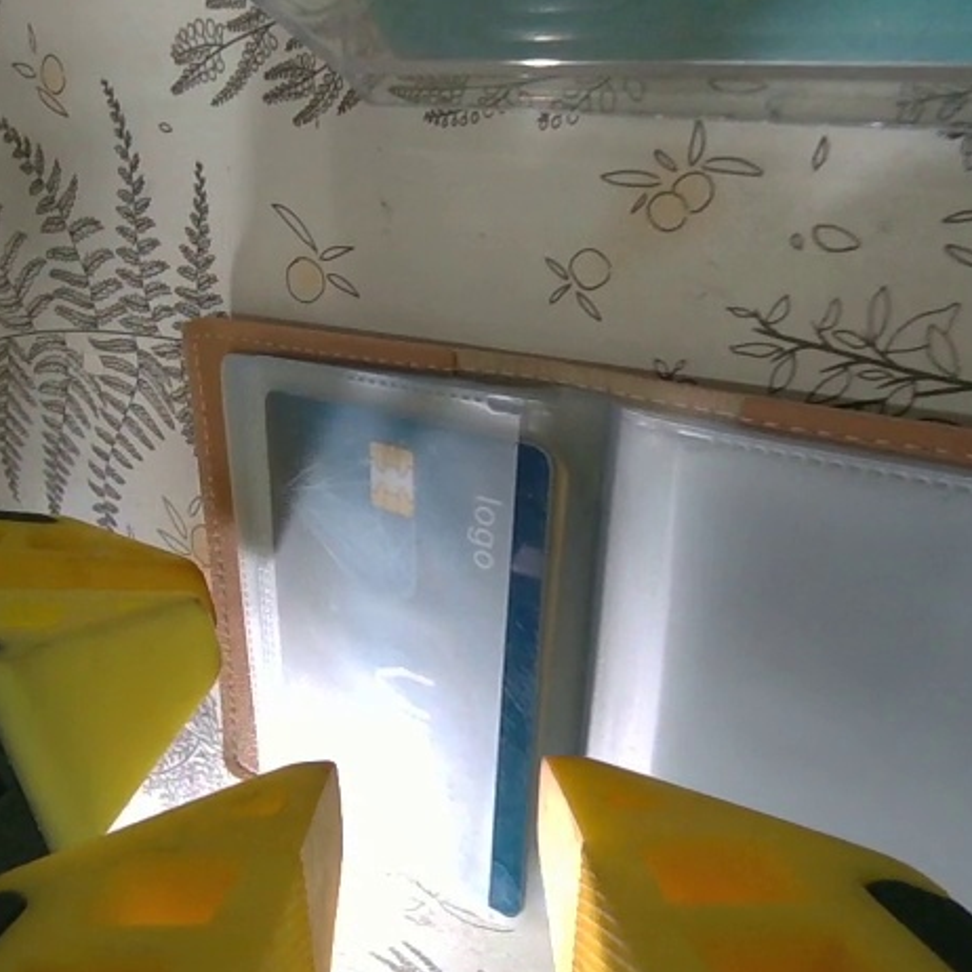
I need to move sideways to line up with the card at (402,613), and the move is 0.5 centimetres to the left.
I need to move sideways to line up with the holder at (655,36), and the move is 2.5 centimetres to the right.
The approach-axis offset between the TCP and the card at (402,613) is 4.4 centimetres.
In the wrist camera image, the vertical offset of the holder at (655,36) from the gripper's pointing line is 7.9 centimetres up.
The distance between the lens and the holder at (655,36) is 9.4 centimetres.
